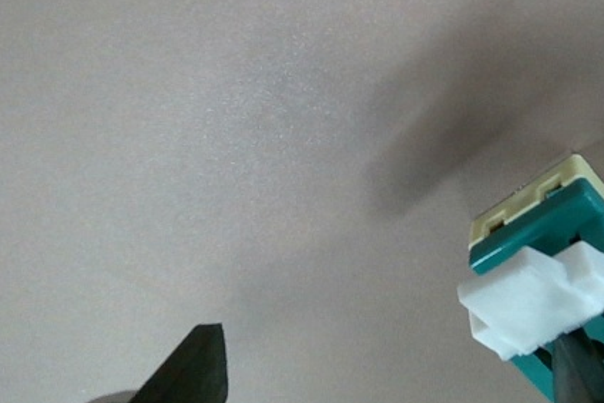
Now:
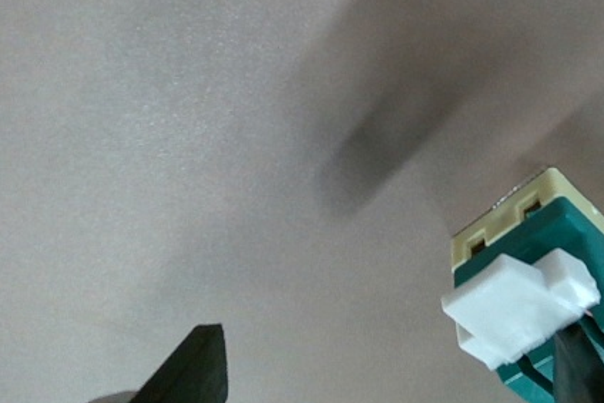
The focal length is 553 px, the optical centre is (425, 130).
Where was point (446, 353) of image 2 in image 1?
[458, 348]
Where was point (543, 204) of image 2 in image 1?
[564, 185]
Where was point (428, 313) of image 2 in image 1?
[443, 301]
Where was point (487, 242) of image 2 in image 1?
[506, 221]
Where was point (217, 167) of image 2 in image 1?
[257, 128]
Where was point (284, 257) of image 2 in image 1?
[309, 226]
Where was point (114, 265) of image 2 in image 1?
[152, 220]
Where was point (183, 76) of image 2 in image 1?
[237, 35]
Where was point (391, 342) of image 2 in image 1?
[404, 329]
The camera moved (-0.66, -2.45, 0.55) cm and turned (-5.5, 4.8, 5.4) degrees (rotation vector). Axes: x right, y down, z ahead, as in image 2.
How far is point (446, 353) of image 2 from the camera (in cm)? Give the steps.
Same point in image 1: (458, 348)
Lens distortion: small
Without the rotation = (458, 348) rotated by (5.5, -4.8, -5.4) degrees = (429, 287)
Shift in y = 287 - 353 = -66 px
Pixels from centre = 287 - 130 = 157 px
Depth = (focal length · move down - pixels from centre · move ahead) / shift = (553 · (-2.45) - 157 · 0.55) / (-66) = (-1354.85 - 86.35) / (-66) = -1441.2 / (-66) = 21.8 cm
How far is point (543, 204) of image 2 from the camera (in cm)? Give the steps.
Same point in image 1: (564, 185)
Lens distortion: small
Without the rotation = (564, 185) rotated by (5.5, -4.8, -5.4) degrees = (517, 120)
Shift in y = 120 - 204 = -84 px
Pixels from centre = 120 - 130 = -10 px
Depth = (focal length · move down - pixels from centre · move ahead) / shift = (553 · (-2.45) - (-10) · 0.55) / (-84) = (-1354.85 - (-5.5)) / (-84) = -1349.35 / (-84) = 16.1 cm
